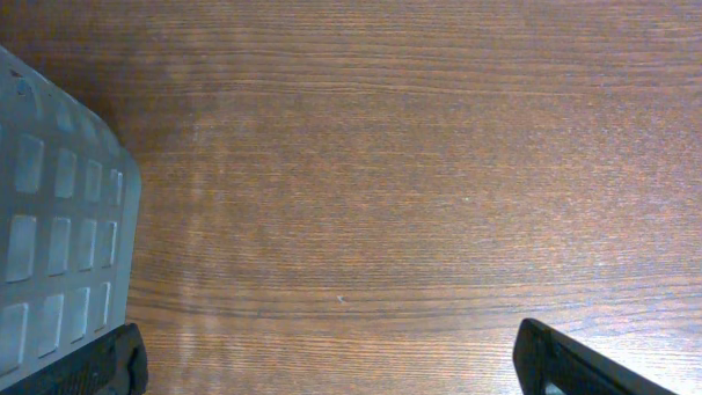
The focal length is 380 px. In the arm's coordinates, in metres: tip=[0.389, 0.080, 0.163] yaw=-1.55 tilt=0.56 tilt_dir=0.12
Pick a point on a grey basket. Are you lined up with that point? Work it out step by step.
Grey basket: at (51, 180)
Where the gripper would land: (346, 283)
Error right in the picture ~ -0.131 m
Error up in the picture ~ 0.054 m
Picture right, in the arm's axes = (cos(yaw), sin(yaw)) = (cos(-1.55), sin(-1.55)) = (0.021, -1.000)
Picture up, in the arm's axes = (-sin(yaw), cos(yaw)) = (1.000, 0.021)
Move = error right * picture right + error up * picture up = -0.131 * (0.021, -1.000) + 0.054 * (1.000, 0.021) = (0.051, 0.132) m
Target = tip + move = (0.389, 0.080) + (0.051, 0.132) = (0.440, 0.212) m
Length of the move = sqrt(0.051**2 + 0.132**2) = 0.142 m
Lined up (within 0.02 m)? 0.142 >= 0.02, so no
